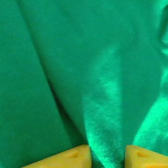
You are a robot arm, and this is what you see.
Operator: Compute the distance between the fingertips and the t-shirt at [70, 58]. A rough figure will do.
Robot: 51 mm.
